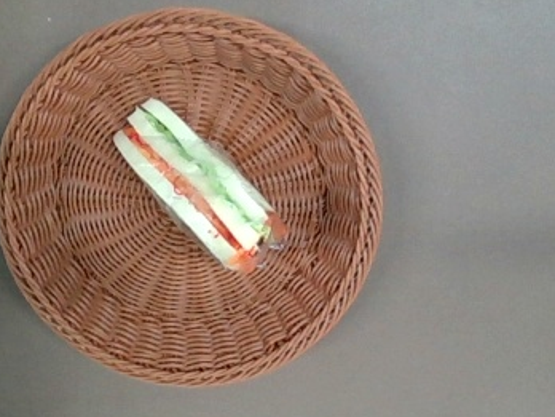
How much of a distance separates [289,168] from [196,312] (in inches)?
5.81

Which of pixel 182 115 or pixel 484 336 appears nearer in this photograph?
pixel 182 115

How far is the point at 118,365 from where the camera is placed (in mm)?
494

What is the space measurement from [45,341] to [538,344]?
0.442 meters

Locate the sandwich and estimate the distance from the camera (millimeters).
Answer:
[196,186], 418 millimeters

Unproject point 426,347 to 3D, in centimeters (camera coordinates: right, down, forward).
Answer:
(13.1, 12.5, 56.6)

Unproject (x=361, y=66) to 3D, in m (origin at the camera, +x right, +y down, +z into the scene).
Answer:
(0.064, -0.111, 0.501)

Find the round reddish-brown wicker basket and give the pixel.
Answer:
(93, 285)

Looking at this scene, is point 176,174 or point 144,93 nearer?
point 176,174

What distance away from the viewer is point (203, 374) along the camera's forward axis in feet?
1.644

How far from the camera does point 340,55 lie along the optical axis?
49.7 centimetres

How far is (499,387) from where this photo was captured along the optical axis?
58.1cm

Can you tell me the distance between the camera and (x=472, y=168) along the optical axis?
0.528 metres

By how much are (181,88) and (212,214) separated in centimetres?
12.6

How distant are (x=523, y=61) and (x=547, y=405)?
31.0 cm

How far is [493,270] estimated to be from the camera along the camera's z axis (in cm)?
55.2

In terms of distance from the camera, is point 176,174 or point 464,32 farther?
point 464,32

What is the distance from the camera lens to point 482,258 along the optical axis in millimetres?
548

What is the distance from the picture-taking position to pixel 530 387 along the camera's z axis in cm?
58.3
